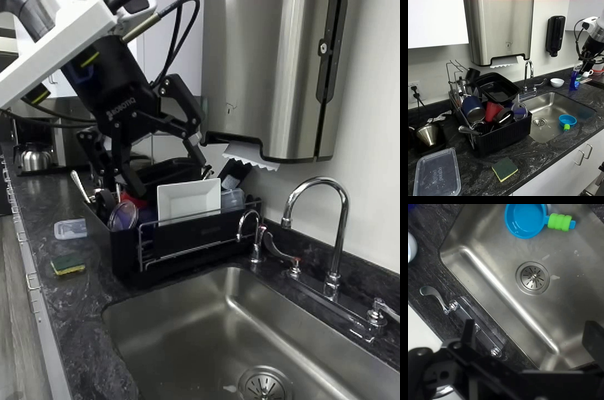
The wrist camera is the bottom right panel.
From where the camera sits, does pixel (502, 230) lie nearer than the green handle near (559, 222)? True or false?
False

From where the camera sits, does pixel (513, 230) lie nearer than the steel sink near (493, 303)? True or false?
True

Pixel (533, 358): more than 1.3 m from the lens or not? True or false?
False

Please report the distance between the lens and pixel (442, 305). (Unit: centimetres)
It's about 65.5 cm away.

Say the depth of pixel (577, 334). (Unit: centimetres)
It's about 68.3 cm away.

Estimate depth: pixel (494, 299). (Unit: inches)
It's 27.9 in away.

